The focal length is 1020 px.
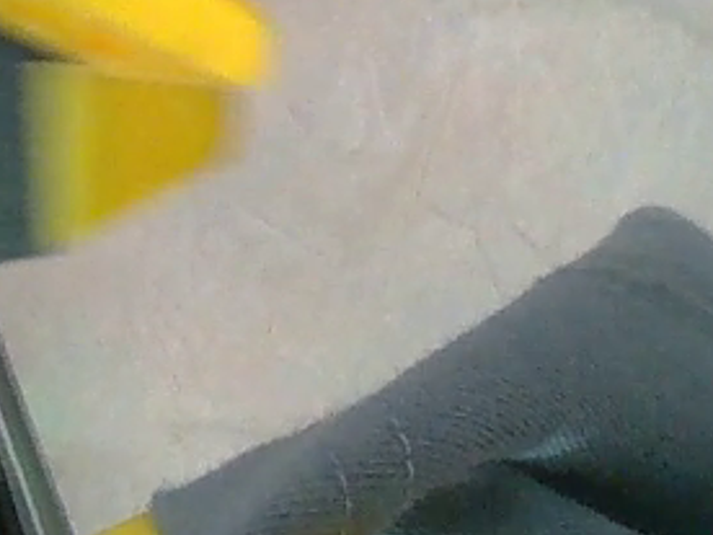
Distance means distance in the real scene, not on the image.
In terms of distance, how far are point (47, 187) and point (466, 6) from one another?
0.35 m

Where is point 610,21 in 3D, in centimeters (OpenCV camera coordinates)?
(10.6, -10.3, 43.8)

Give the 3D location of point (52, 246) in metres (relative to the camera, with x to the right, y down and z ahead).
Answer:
(-0.052, -0.003, 0.170)

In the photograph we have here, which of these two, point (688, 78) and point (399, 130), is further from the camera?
point (399, 130)

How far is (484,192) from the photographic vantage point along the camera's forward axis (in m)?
0.44

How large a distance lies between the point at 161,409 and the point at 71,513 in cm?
6.7

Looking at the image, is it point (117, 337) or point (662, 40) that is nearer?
point (662, 40)

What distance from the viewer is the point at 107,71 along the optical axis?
6.24 inches

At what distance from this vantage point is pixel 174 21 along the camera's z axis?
214 mm

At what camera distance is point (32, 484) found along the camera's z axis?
0.50m

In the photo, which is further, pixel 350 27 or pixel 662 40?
pixel 350 27

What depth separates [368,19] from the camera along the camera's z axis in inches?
20.23

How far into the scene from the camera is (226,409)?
46.0 centimetres

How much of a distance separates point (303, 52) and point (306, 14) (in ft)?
0.09

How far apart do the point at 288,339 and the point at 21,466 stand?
16.4 cm

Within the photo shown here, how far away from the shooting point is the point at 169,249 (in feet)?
1.71

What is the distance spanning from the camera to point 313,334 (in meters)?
0.45

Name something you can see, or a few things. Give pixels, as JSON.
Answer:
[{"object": "t-shirt", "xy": [678, 412]}]
